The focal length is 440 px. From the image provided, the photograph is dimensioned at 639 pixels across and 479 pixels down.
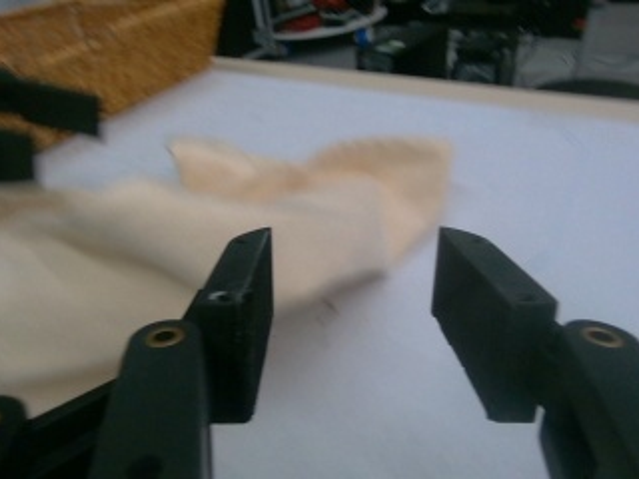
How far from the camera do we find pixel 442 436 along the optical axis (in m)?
0.162

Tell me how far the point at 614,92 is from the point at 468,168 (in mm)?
792

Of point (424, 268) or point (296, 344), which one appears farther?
point (424, 268)

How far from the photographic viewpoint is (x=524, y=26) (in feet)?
8.073

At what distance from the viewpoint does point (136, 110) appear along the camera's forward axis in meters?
0.465

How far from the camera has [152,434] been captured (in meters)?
0.049

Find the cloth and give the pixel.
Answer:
[192,230]

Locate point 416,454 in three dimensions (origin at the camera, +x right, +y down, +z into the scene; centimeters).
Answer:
(3.5, 7.8, 15.8)

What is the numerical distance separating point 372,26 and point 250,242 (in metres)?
2.952

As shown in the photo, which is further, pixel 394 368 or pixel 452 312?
pixel 394 368

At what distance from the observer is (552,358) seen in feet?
0.221

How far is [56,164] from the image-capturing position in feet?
1.265

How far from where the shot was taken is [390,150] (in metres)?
0.276

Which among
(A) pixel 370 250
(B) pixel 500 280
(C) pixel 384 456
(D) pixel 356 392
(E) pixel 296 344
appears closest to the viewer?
(B) pixel 500 280

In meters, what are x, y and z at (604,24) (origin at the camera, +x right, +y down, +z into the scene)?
(0.916, -0.691, 1.393)

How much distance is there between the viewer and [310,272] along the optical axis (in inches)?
8.26

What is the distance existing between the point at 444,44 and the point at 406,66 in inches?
9.56

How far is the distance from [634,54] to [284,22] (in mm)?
1867
